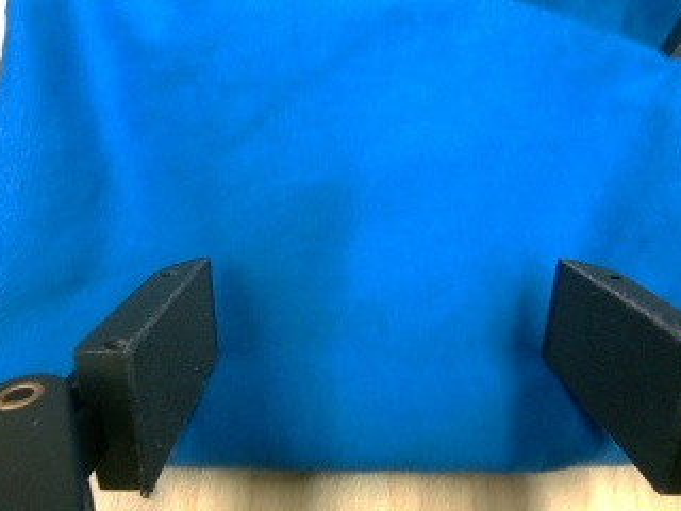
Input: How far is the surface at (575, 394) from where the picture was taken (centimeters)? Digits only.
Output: 8.4
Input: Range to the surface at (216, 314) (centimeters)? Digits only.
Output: 9.4
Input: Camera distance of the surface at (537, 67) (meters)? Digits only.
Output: 0.123
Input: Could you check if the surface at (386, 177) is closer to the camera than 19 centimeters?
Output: Yep
